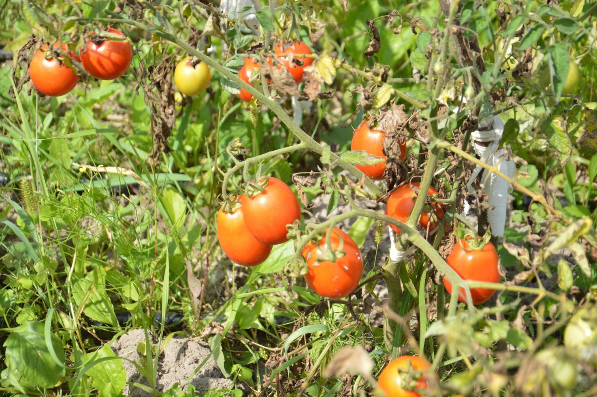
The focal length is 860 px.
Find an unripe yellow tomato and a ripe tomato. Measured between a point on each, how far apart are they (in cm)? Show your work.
Unripe yellow tomato: pixel (191, 77), depth ≈ 98.3 cm
Ripe tomato: pixel (335, 270), depth ≈ 74.8 cm
Offset in the image plane ≈ 25.3 cm
Depth offset = 98.3 − 74.8 = 23.5 cm
Total distance = √(offset in the image plane² + depth offset²) = √(25.3² + 23.5²) = 34.5 cm
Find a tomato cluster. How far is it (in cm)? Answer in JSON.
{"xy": [90, 58], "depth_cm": 85.5}
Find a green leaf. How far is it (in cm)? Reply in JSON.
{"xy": [33, 356], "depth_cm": 87.5}
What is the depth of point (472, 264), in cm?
76.1
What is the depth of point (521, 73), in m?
0.756
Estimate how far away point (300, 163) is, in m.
1.236
